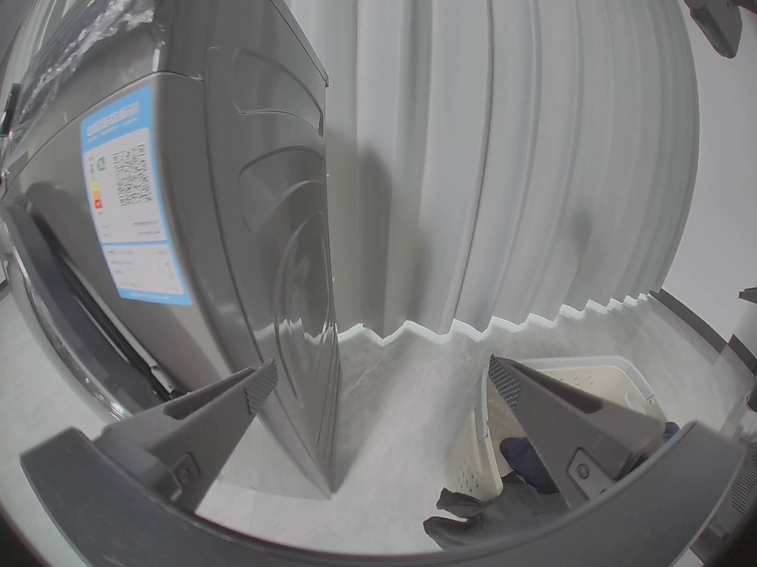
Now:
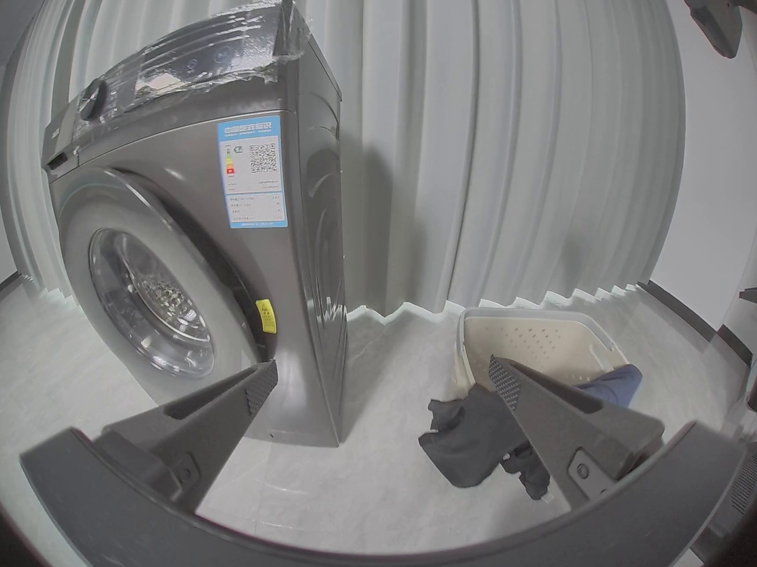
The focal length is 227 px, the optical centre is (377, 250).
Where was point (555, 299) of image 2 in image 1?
[568, 313]
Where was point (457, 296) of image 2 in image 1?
[465, 314]
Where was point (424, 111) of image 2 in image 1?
[430, 103]
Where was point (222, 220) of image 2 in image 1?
[110, 285]
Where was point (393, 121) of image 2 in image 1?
[394, 113]
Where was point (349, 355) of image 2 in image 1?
[343, 386]
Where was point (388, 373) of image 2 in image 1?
[388, 409]
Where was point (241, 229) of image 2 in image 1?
[133, 300]
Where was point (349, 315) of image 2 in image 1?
[342, 336]
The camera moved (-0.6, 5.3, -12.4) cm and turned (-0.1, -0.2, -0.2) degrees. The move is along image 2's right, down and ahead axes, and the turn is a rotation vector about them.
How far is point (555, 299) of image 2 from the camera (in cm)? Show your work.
Match in image 1: (568, 313)
Lens distortion: too large to triangulate
Estimated depth ~ 106.2 cm
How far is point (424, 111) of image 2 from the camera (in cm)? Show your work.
Match in image 1: (430, 103)
Lens distortion: too large to triangulate
Estimated depth ~ 71.9 cm
